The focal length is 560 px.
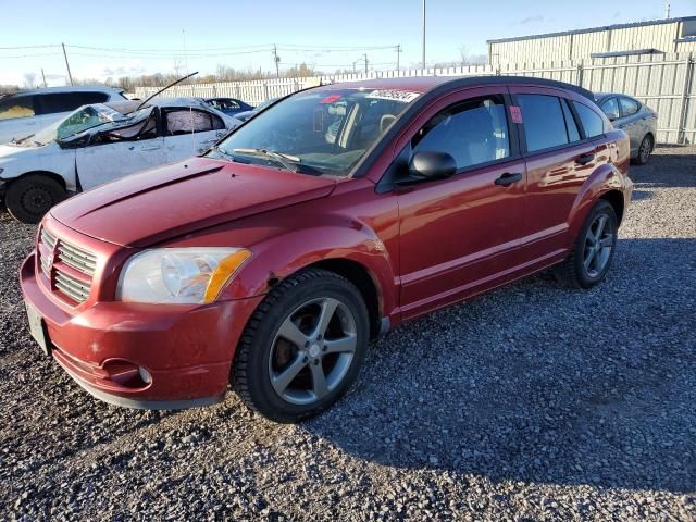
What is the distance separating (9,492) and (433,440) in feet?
6.39

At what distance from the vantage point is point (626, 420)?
296 centimetres

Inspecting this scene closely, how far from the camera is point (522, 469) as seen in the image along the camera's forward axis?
260cm

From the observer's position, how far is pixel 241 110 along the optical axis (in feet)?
59.2

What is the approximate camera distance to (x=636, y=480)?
2523 mm

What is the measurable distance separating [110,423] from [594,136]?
13.8ft

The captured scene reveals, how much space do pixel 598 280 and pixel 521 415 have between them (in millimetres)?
2370

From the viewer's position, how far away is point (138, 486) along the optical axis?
2488 mm

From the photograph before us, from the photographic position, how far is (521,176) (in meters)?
3.84

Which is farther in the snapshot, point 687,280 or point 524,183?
point 687,280

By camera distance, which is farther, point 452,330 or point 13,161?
point 13,161

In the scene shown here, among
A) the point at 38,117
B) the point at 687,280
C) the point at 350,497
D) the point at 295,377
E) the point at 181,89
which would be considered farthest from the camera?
the point at 181,89

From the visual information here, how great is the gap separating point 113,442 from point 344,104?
2462 mm

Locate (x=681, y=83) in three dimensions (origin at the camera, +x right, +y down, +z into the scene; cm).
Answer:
(876, -467, 1465)

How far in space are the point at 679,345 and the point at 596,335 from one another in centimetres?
52

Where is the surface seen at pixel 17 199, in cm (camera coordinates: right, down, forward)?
(-429, -80, 723)

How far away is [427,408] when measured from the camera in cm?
307

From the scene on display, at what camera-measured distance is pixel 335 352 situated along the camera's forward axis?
3020mm

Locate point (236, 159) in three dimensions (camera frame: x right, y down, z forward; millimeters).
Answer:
(-730, -666, 3648)

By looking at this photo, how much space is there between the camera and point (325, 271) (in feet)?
9.45

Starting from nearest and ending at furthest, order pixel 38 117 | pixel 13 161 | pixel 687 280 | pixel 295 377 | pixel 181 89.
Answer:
1. pixel 295 377
2. pixel 687 280
3. pixel 13 161
4. pixel 38 117
5. pixel 181 89

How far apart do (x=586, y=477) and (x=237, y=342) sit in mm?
1712

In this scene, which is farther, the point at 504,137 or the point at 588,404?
the point at 504,137
